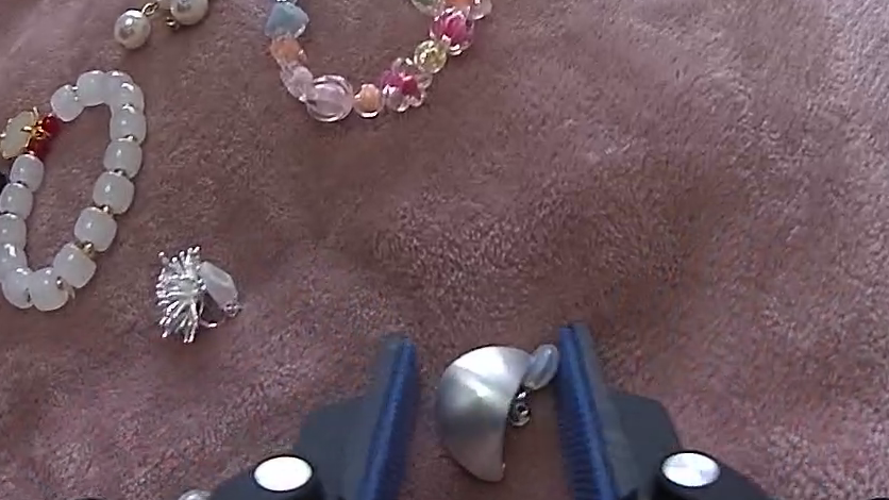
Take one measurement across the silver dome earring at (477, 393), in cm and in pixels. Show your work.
Real size ≈ 1.7 cm
Opposite edges: (441, 375), (526, 418)
Size in the image = √((526 - 441)² + (418 - 375)²) = 95 px
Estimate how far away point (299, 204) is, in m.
0.141
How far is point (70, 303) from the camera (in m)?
0.130
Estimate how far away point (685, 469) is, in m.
0.073
